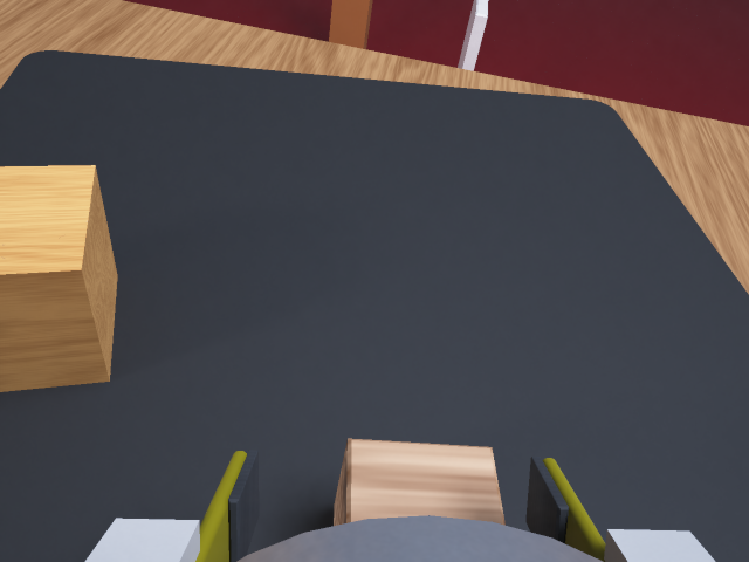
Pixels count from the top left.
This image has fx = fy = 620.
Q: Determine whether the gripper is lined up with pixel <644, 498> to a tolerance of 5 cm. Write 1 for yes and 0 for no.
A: 0
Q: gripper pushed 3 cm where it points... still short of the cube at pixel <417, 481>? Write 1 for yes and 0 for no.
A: 0
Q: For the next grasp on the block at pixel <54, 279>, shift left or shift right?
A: I'd say left.
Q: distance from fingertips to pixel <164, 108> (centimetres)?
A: 26.6 cm in a straight line.
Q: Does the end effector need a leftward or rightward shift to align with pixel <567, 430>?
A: That's right.
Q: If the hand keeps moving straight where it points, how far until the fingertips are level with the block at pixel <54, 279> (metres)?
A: 0.042 m or so.
